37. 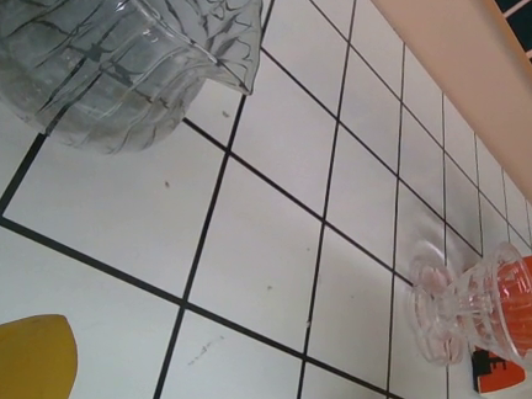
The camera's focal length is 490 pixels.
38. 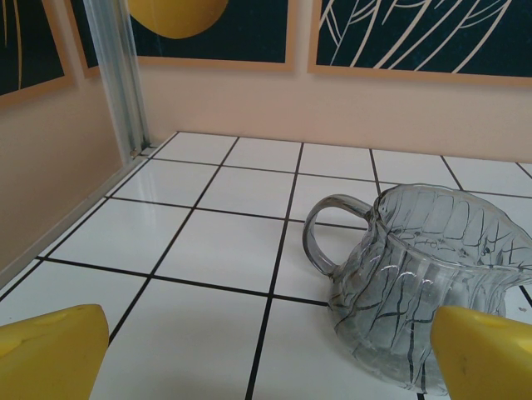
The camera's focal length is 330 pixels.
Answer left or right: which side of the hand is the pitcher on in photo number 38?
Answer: Right.
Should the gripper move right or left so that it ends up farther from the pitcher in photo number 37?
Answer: Right.
